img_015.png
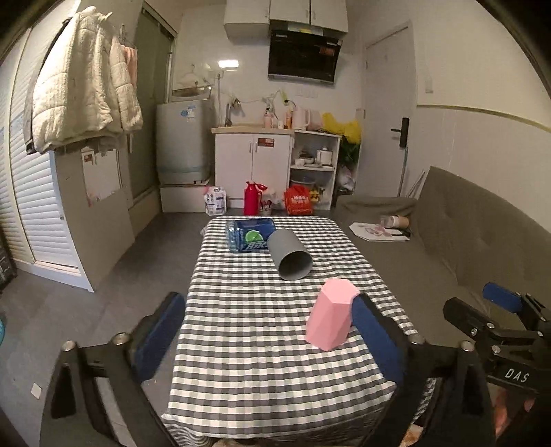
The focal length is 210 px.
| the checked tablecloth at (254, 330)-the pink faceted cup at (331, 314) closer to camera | the pink faceted cup |
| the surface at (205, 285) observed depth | 0.38 m |
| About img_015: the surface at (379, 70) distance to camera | 1.37 m |
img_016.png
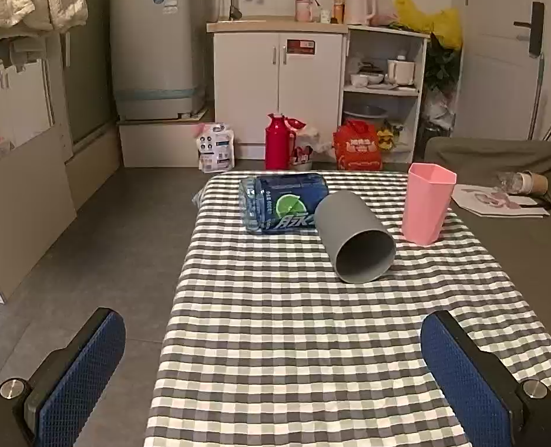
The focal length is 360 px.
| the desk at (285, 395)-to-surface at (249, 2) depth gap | 1.70 m |
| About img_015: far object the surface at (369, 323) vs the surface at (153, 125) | the surface at (153, 125) |
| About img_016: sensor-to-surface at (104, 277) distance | 1.15 m |
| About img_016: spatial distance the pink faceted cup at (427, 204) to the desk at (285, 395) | 0.29 m |
